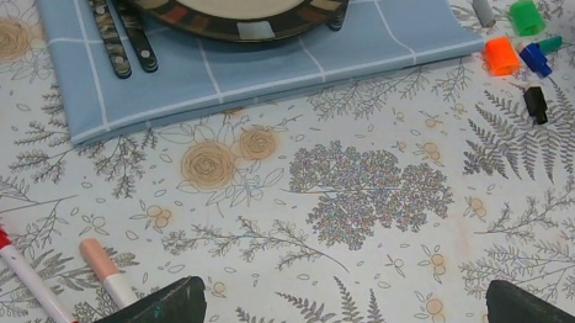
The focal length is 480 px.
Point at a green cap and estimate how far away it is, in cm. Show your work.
Position in the image: (525, 15)
Edge pixels: (517, 1), (533, 33)
Apparent span = sqrt((533 - 517)**2 + (33 - 1)**2) = 36 px
Actual span ~ 3.4 cm
Distance = focal length * actual span / apparent span = 480 * 3.4 / 36 = 45.3 cm
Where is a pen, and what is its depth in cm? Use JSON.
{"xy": [19, 265], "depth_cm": 30.4}
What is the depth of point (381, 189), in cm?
38.1
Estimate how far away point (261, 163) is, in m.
0.368
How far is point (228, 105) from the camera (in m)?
0.370
